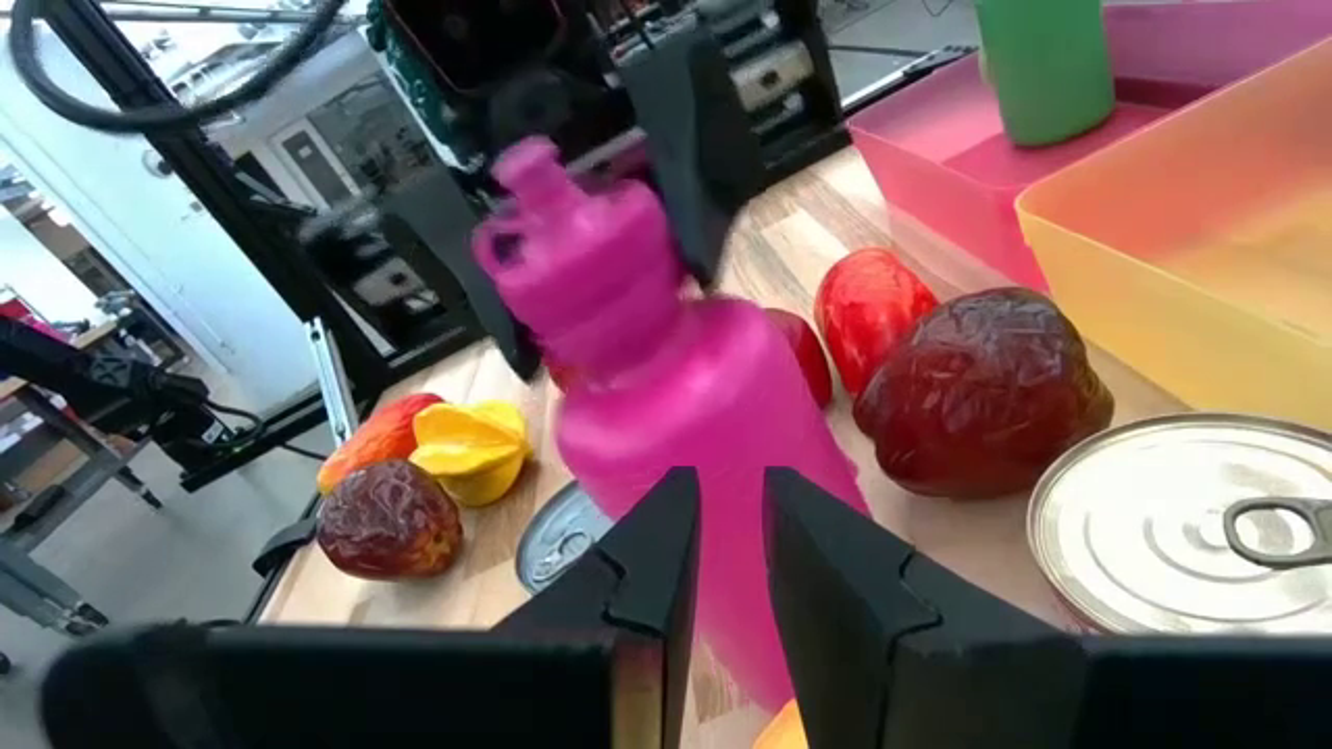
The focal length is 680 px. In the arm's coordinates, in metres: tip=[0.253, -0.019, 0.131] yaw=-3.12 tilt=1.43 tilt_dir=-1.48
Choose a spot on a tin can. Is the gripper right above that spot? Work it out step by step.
Tin can: pixel (1135, 496)
Going straight down, the gripper lands: below the image
Error right in the image ≈ 0.090 m
Error up in the image ≈ 0.073 m
Image right, in the arm's axes = (cos(yaw), sin(yaw)) = (cos(-3.12), sin(-3.12)) = (-1.000, -0.022)
Image up, in the arm's axes = (-sin(yaw), cos(yaw)) = (0.022, -1.000)
Move = error right · image right + error up · image up = 0.090 · (-1.000, -0.022) + 0.073 · (0.022, -1.000) = (-0.088, -0.075) m
Goal = tip + move = (0.253, -0.019) + (-0.088, -0.075) = (0.165, -0.094) m
Length of the move = √((-0.088)² + (-0.075)²) = 0.116 m
Lined up (within 0.02 m)? 0.116 ≥ 0.02, so no
